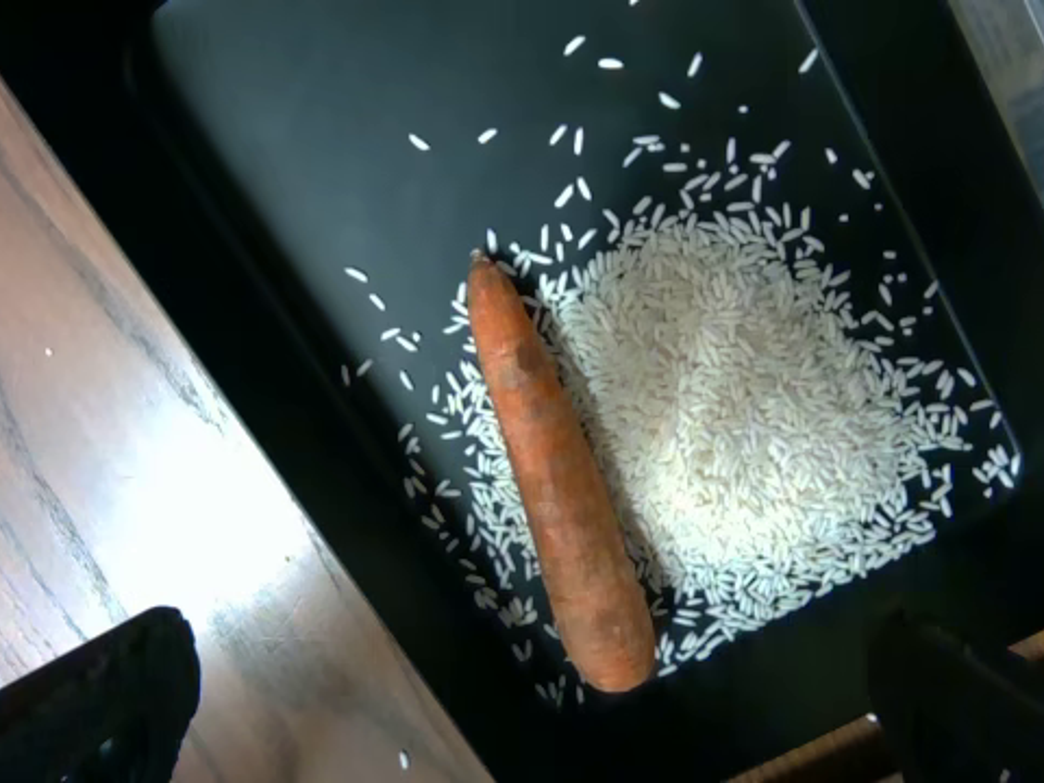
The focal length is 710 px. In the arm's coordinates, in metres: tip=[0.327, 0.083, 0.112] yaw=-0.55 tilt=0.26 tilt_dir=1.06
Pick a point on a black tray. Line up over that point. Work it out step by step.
Black tray: at (183, 105)
Spot straight below the gripper: (525, 443)
Gap right in the image ≈ -0.098 m
Gap up in the image ≈ 0.091 m
Image right, in the arm's axes = (cos(yaw), sin(yaw)) = (cos(-0.55), sin(-0.55)) = (0.853, -0.523)
Image up, in the arm's axes = (-sin(yaw), cos(yaw)) = (0.523, 0.853)
Move = gap right × image right + gap up × image up = -0.098 × (0.853, -0.523) + 0.091 × (0.523, 0.853) = (-0.036, 0.129) m
Target = tip + move = (0.327, 0.083) + (-0.036, 0.129) = (0.291, 0.212) m
Distance to move = √((-0.036)² + 0.129²) = 0.134 m
Lined up before the move (within 0.02 m)? 0.134 ≥ 0.02, so no
